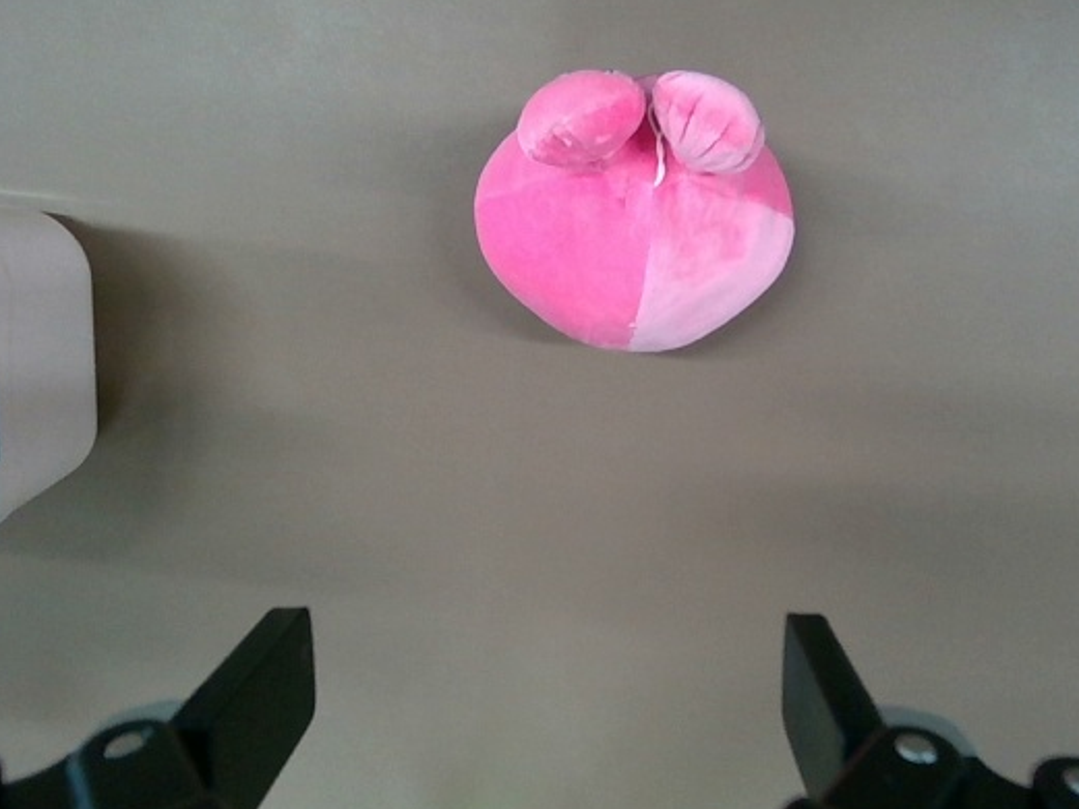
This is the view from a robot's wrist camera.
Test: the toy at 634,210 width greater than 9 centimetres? yes
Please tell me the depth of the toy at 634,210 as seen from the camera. About 39.3 centimetres.
